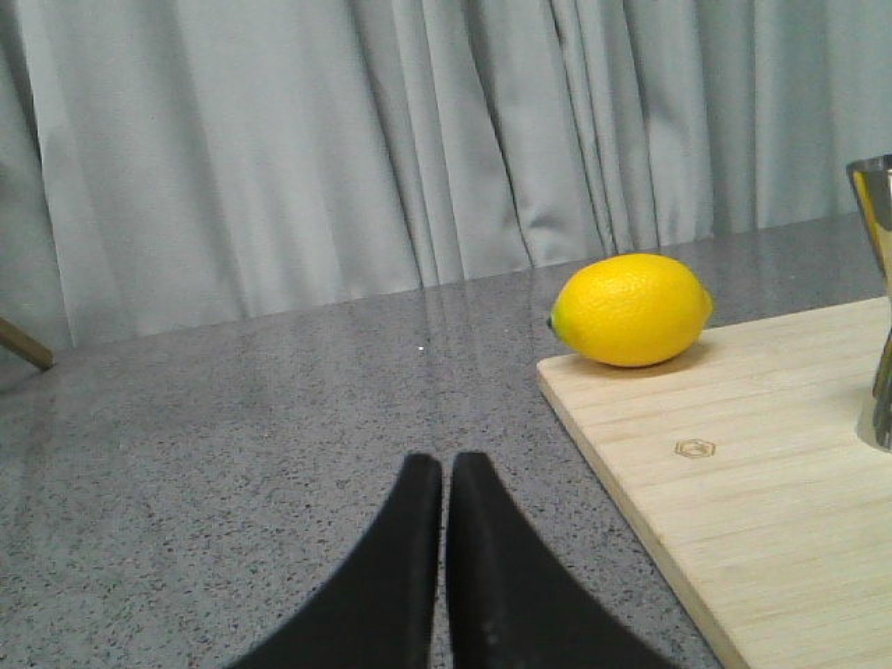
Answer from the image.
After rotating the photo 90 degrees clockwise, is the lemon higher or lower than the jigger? higher
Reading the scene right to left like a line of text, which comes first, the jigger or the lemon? the jigger
